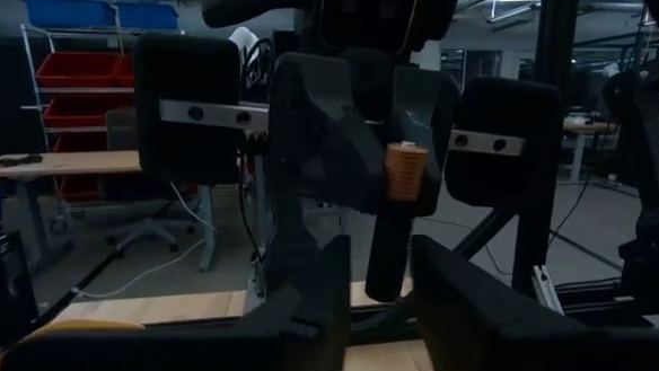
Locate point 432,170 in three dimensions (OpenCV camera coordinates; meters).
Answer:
(0.028, -0.004, 0.098)

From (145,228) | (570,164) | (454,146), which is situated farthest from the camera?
(570,164)

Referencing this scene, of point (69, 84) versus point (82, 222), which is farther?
point (82, 222)

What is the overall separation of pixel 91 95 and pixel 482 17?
15.696ft

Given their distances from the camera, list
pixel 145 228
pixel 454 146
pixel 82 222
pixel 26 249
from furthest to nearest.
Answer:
1. pixel 82 222
2. pixel 145 228
3. pixel 26 249
4. pixel 454 146

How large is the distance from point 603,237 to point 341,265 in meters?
3.651

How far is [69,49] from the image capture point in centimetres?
344.1

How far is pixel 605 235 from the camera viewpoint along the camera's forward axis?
2.937m

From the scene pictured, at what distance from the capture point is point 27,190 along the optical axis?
102.16 inches

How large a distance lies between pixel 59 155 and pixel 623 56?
6276 mm

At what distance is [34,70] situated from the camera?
3180 mm

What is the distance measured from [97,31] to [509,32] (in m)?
4.930

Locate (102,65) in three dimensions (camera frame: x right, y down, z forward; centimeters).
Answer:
(-198.3, -104.4, 325.6)

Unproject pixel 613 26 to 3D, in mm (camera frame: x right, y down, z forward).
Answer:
(3710, -2080, 4595)

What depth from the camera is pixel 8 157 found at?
103.81 inches

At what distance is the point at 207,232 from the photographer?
275.9 centimetres

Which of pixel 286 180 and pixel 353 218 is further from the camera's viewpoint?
pixel 353 218

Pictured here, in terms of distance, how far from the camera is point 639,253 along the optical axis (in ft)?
1.925

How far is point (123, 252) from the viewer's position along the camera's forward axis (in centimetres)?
288.3

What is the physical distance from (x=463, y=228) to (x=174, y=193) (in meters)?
2.478

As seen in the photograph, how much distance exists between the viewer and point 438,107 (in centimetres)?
14.8

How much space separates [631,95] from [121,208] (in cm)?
367.6

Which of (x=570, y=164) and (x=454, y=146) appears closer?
(x=454, y=146)
